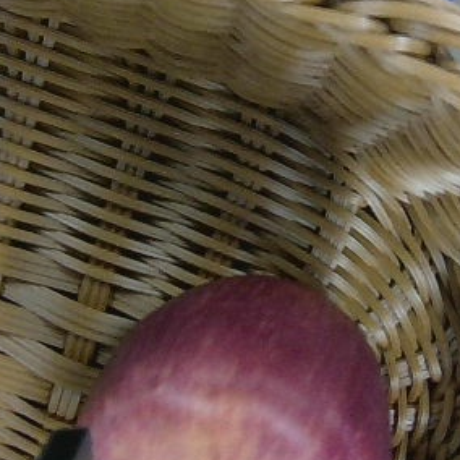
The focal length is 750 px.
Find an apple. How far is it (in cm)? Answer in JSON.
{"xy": [235, 417], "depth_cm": 16.4}
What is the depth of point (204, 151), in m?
0.204
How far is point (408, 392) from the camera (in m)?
0.212
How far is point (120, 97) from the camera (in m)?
0.204
